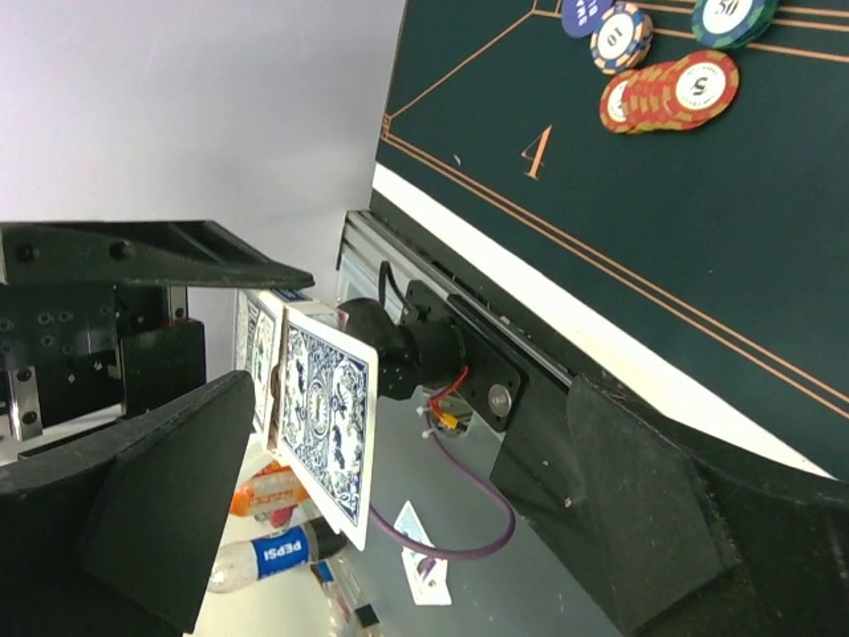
The card at (328, 370) closer than 2 cm to the fingertips? Answer yes or no. No
